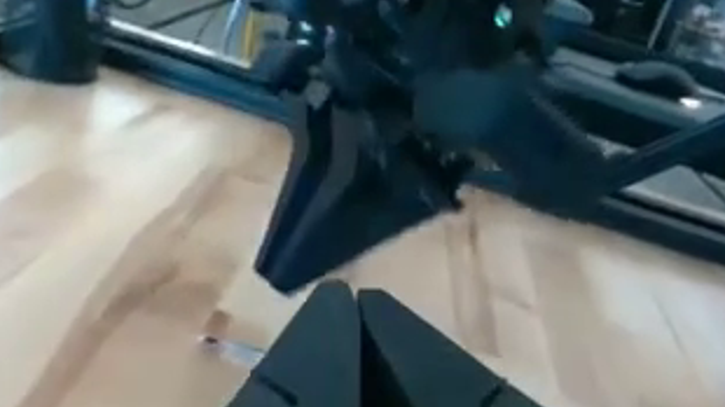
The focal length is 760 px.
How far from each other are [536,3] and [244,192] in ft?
0.82

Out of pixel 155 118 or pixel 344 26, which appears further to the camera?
pixel 155 118

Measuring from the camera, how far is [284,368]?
0.255 feet

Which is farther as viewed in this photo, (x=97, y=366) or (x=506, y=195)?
(x=506, y=195)

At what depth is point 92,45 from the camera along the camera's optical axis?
0.59 meters

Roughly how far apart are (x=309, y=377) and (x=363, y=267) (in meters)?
0.38

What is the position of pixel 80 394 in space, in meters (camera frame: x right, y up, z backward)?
(-0.106, -0.072, -0.277)

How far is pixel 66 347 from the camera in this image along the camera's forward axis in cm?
29.9

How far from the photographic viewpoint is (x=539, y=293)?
498 mm

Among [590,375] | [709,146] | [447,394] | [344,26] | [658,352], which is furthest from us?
[709,146]

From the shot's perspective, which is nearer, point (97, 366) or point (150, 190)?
point (97, 366)

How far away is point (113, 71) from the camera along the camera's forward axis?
25.52 inches

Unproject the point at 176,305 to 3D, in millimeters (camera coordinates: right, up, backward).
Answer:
(-88, -48, -352)

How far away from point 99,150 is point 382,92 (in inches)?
10.68

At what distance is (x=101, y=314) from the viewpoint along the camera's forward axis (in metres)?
0.33

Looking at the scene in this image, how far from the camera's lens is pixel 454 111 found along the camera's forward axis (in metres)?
0.24

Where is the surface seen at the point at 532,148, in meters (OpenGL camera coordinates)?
(0.052, 0.017, -0.241)

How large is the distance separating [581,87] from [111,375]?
791mm

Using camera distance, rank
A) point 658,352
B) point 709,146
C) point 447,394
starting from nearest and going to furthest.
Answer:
point 447,394 < point 658,352 < point 709,146

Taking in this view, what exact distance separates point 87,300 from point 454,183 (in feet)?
0.56

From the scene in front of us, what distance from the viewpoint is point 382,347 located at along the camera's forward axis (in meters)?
0.09

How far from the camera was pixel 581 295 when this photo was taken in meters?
0.52

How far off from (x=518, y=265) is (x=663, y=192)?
0.925 feet
